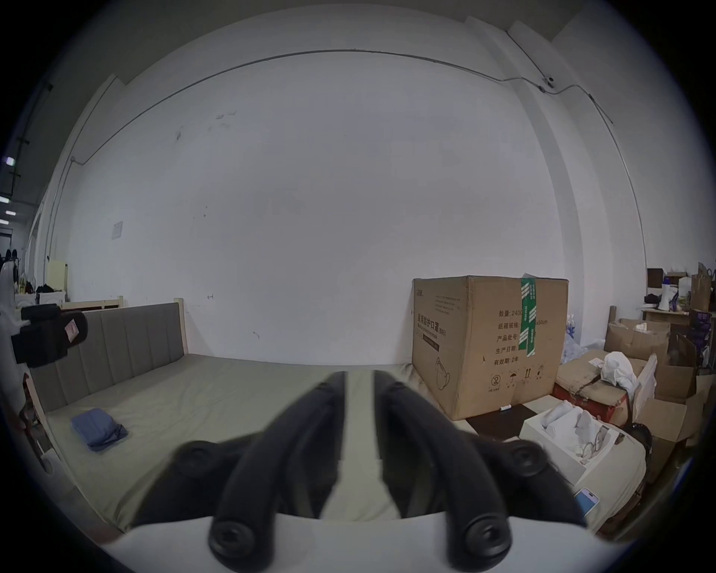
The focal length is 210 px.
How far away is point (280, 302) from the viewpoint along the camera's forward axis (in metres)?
1.16

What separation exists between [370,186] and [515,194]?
3.560ft

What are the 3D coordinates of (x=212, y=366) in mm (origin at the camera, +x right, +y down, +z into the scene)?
(-824, 452, 966)

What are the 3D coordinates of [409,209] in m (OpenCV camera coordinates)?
(0.304, -0.455, 1.170)

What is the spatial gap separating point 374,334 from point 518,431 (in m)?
0.87

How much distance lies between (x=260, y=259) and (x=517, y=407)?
1450 mm

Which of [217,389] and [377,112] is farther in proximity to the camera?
[377,112]

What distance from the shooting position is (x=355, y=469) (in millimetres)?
398

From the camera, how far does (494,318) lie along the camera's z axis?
0.58m

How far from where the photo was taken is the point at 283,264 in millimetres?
1156

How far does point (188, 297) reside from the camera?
1130 millimetres

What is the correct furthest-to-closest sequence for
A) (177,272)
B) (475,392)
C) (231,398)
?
(177,272), (231,398), (475,392)

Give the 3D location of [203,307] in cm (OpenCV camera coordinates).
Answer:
(-100.6, 13.7, 113.6)

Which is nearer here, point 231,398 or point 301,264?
point 231,398

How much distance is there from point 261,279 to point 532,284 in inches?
51.41

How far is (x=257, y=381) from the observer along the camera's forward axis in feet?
2.85

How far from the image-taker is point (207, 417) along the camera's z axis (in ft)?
1.71

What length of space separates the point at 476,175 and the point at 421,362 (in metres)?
1.25

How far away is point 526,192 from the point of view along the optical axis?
1.17 m

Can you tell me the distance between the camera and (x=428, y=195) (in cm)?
117.0

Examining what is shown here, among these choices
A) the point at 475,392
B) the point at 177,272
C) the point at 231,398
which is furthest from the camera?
the point at 177,272

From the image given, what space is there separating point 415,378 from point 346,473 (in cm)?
64.2
